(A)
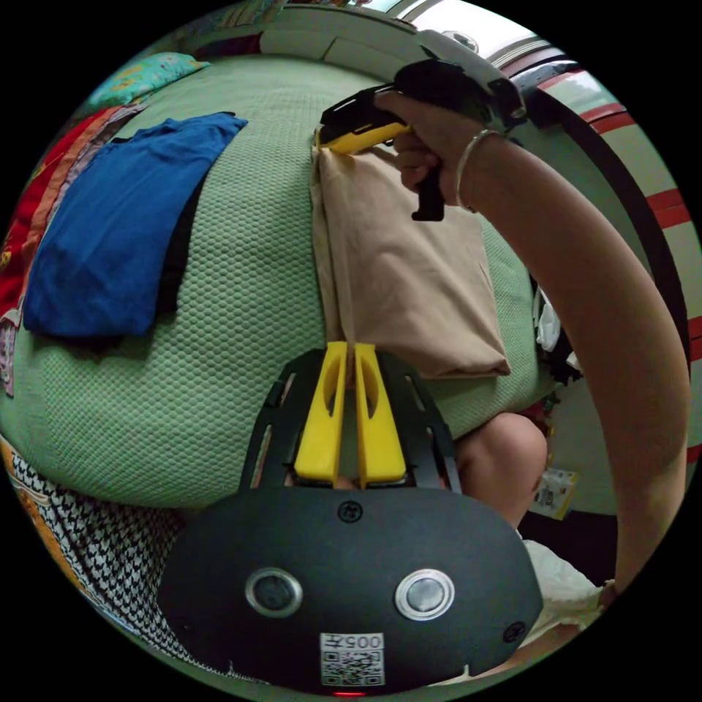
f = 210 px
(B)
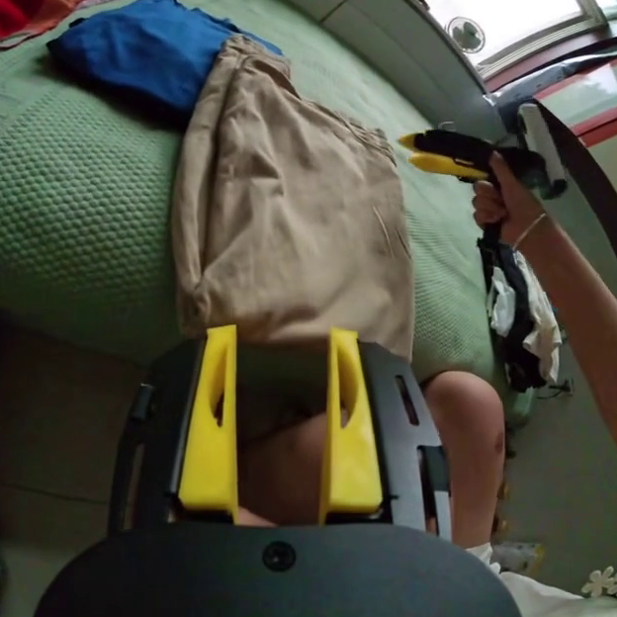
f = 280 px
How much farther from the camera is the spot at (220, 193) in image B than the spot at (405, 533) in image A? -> 197 mm
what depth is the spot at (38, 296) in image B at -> 170 mm
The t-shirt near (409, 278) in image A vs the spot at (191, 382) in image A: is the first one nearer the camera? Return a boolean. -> false
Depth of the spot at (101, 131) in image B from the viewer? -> 202 mm
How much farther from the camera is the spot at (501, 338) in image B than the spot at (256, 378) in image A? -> 456 mm
